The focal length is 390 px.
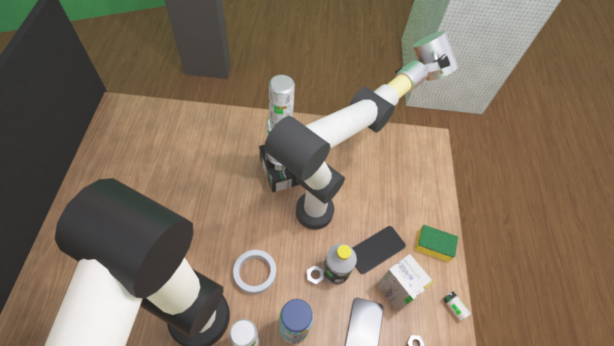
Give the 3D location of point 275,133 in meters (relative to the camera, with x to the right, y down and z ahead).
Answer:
(-0.052, -0.064, 0.640)

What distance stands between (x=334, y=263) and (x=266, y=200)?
0.942ft

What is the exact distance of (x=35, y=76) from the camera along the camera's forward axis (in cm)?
91.0

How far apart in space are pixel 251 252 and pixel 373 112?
17.37 inches

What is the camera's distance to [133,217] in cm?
43.0

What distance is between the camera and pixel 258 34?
237.6 cm

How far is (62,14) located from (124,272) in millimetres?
858

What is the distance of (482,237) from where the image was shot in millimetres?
1782

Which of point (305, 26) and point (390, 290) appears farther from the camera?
point (305, 26)

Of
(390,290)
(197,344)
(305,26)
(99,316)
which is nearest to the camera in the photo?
(99,316)

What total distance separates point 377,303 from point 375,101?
18.69 inches

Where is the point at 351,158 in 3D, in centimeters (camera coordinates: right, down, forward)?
(13.1, -4.1, 115.3)

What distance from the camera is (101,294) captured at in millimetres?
419

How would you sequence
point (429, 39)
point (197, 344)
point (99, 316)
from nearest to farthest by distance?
point (99, 316) → point (197, 344) → point (429, 39)

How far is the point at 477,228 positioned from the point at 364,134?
933 mm

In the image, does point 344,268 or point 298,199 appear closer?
point 344,268

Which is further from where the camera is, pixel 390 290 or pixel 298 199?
pixel 298 199

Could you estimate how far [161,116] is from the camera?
3.896 ft

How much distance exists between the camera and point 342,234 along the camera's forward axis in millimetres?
1029

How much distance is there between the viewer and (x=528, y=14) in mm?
1624

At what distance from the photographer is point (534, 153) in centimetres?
204.9

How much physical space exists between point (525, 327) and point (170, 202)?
1.464 meters

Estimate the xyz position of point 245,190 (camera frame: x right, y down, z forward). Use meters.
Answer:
(-0.168, 0.048, 1.077)
